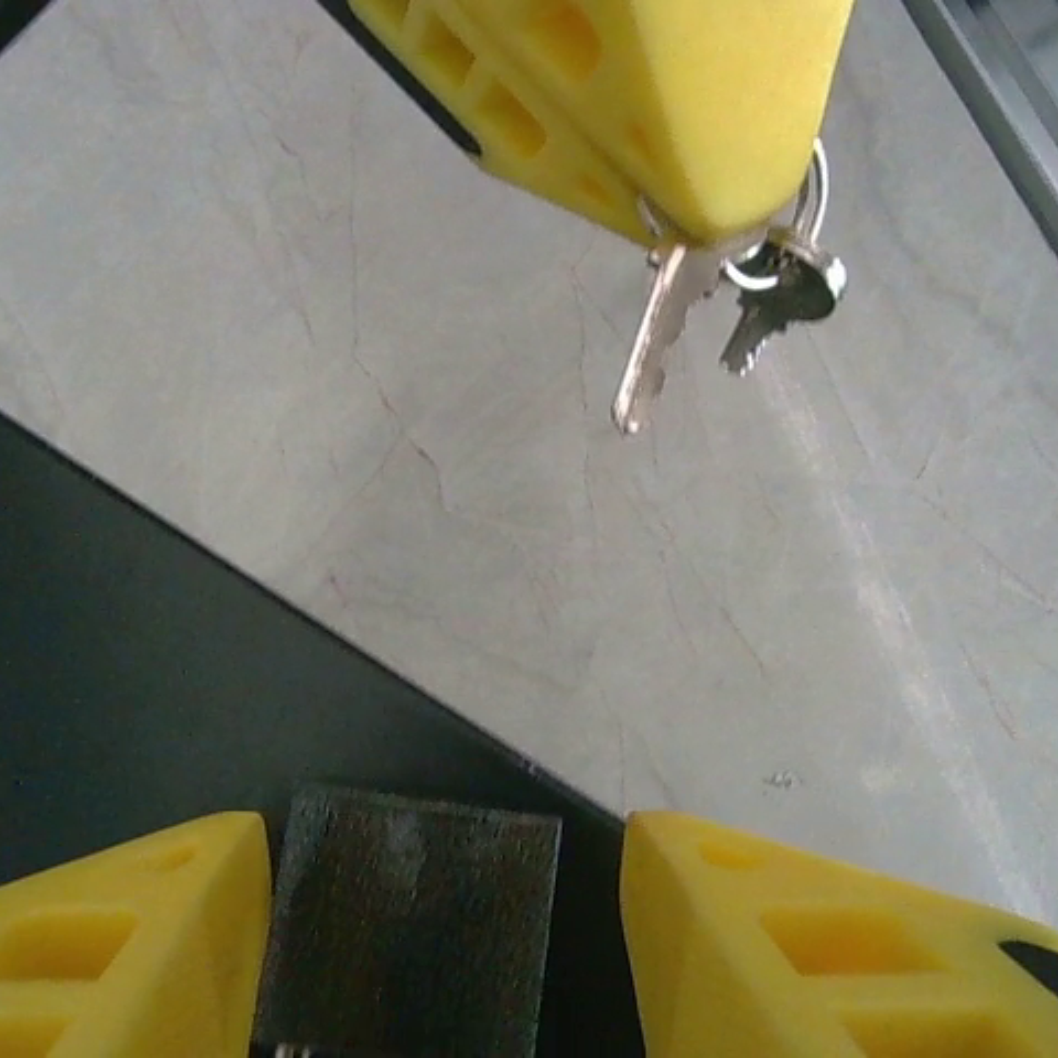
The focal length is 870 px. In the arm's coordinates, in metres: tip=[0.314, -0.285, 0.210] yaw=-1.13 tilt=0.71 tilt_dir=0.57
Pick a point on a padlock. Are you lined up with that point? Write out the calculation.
Padlock: pixel (408, 929)
Spot straight below the gripper: (449, 855)
Error right in the picture ≈ -0.004 m
Error up in the picture ≈ -0.007 m
Picture right, in the arm's axes = (cos(yaw), sin(yaw)) = (cos(-1.13), sin(-1.13)) = (0.427, -0.904)
Picture up, in the arm's axes = (-sin(yaw), cos(yaw)) = (0.904, 0.427)
Move = error right · picture right + error up · picture up = -0.004 · (0.427, -0.904) + (-0.007) · (0.904, 0.427) = (-0.008, 0.001) m
Target = tip + move = (0.314, -0.285) + (-0.008, 0.001) = (0.306, -0.284) m
Length of the move = √((-0.008)² + 0.001²) = 0.008 m
Lined up (within 0.02 m)? 0.008 < 0.02, so yes
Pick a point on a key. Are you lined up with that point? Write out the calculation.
Key: pixel (651, 329)
Spot straight below the gripper: (449, 855)
Error right in the picture ≈ 0.024 m
Error up in the picture ≈ 0.058 m
Picture right, in the arm's axes = (cos(yaw), sin(yaw)) = (cos(-1.13), sin(-1.13)) = (0.427, -0.904)
Picture up, in the arm's axes = (-sin(yaw), cos(yaw)) = (0.904, 0.427)
Move = error right · picture right + error up · picture up = 0.024 · (0.427, -0.904) + 0.058 · (0.904, 0.427) = (0.063, 0.003) m
Target = tip + move = (0.314, -0.285) + (0.063, 0.003) = (0.377, -0.282) m
Length of the move = √(0.063² + 0.003²) = 0.063 m
Lined up (within 0.02 m)? 0.063 ≥ 0.02, so no
